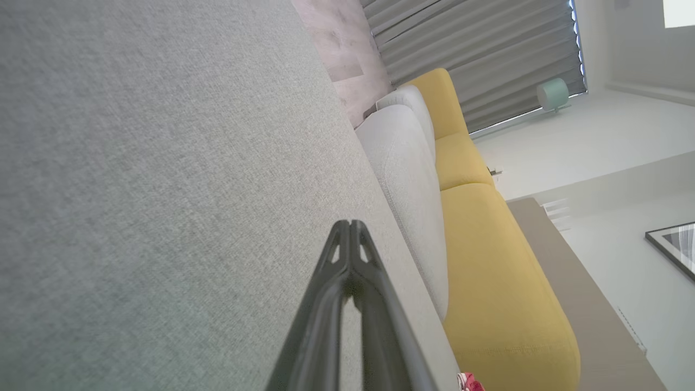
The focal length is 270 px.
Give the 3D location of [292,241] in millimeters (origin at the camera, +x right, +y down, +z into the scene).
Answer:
(-38, 24, 187)

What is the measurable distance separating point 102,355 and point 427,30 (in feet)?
12.233

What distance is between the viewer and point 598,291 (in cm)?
102.4

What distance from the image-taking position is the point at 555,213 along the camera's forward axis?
1.730 meters

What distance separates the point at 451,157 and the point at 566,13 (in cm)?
230.3

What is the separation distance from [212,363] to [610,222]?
228.0 centimetres

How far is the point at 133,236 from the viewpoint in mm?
107

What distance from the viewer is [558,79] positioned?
8.438 feet

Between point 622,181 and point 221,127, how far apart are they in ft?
7.558

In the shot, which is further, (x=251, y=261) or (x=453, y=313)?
(x=453, y=313)

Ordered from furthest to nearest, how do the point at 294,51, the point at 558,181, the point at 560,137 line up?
the point at 560,137
the point at 558,181
the point at 294,51

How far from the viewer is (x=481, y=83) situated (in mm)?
3139

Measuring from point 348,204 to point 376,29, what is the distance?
11.638ft

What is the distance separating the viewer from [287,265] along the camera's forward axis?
0.177 meters

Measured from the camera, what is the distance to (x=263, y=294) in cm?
15.5

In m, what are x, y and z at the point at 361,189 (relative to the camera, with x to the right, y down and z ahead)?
(0.018, -0.022, 0.327)

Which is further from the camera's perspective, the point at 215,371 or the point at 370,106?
the point at 370,106

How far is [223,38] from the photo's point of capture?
0.190m

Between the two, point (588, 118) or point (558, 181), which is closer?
point (558, 181)

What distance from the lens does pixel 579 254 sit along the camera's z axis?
151.8cm

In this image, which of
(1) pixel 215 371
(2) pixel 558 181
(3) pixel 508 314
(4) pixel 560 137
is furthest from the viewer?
(4) pixel 560 137

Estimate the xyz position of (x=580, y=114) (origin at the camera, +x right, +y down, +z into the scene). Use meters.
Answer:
(2.295, -0.918, 2.519)

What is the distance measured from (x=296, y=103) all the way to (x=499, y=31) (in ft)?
11.940
